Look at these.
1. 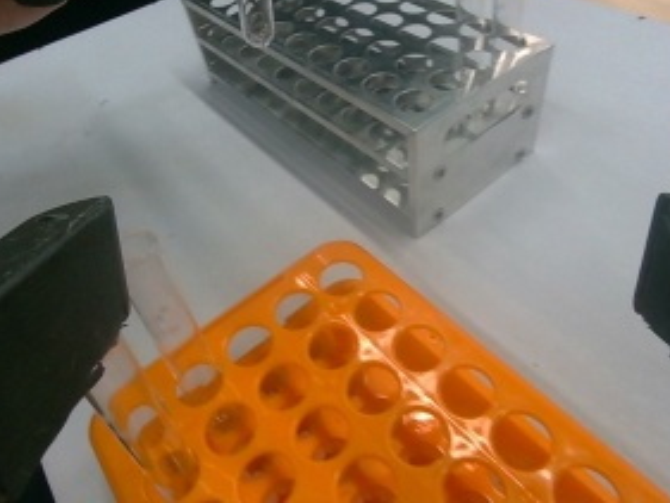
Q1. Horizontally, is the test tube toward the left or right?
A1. left

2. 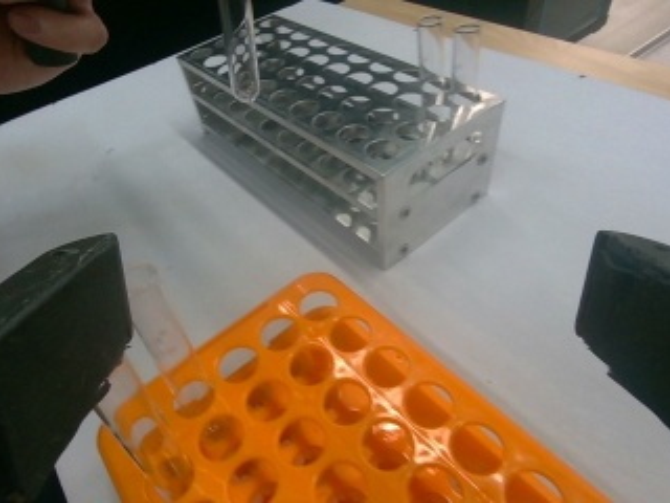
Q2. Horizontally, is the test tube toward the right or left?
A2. left

